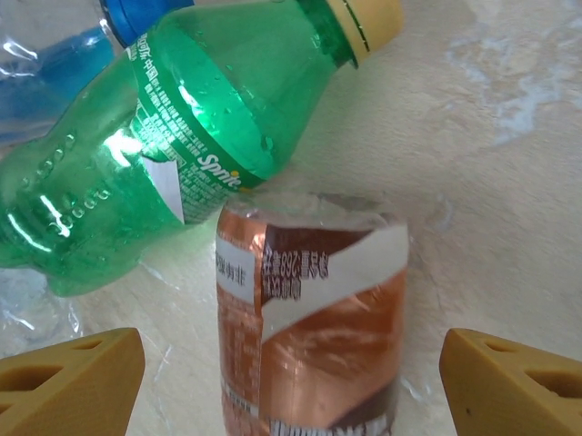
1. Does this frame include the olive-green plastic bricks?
Nope
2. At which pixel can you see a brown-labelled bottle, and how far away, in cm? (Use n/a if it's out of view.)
(308, 335), 9 cm
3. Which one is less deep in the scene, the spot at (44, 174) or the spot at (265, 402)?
The spot at (265, 402)
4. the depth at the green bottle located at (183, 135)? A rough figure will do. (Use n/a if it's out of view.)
10 cm
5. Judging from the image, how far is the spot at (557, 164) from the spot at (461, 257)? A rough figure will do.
4 cm
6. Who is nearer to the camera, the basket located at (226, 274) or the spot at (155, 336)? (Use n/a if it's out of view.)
n/a
